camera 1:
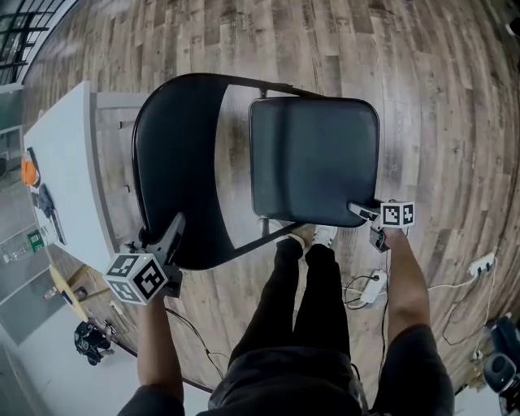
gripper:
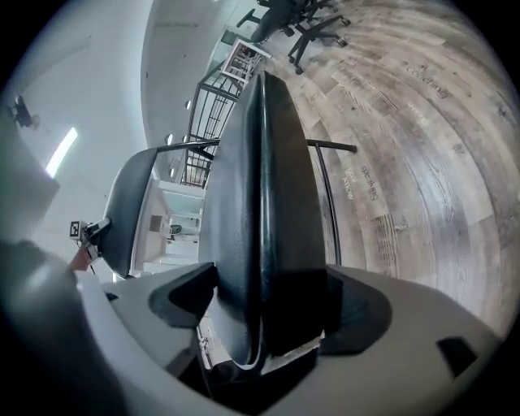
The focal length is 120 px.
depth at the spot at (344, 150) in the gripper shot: 39.3 cm
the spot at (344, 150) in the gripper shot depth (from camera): 37.5 cm
